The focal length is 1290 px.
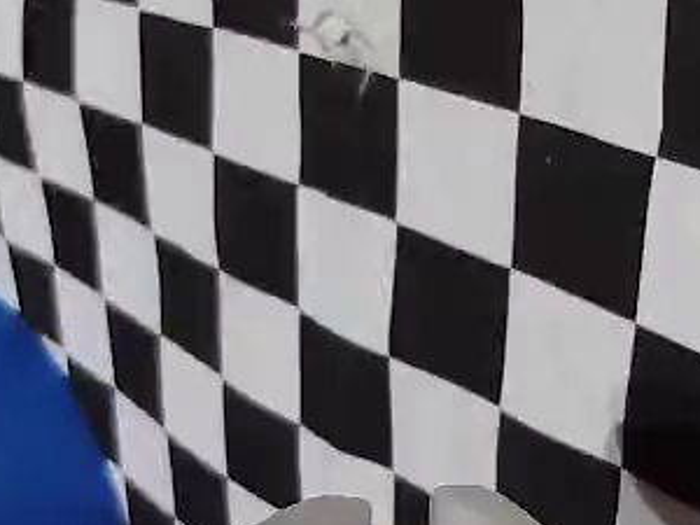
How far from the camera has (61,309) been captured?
260mm

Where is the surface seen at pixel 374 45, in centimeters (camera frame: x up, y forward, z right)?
(2.8, 16.7, 0.3)

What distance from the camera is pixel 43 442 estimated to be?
259mm

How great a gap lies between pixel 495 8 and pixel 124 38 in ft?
0.27

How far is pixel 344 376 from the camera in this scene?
0.19 meters

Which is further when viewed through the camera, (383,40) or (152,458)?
(152,458)

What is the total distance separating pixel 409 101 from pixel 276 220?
37 millimetres

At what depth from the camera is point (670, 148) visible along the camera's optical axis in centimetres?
13.6

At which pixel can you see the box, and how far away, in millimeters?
(8, 505), 249 millimeters

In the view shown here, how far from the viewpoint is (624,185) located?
5.62 inches

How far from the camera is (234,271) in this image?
205mm

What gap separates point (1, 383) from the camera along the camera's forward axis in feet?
0.86

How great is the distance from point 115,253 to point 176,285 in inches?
0.77

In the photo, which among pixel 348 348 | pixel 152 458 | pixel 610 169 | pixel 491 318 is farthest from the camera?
pixel 152 458

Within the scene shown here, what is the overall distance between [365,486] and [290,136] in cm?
5.4

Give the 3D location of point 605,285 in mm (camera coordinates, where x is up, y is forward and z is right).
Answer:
(-3, 149, 30)

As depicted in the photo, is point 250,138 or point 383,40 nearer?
point 383,40

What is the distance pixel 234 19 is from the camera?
0.19 m
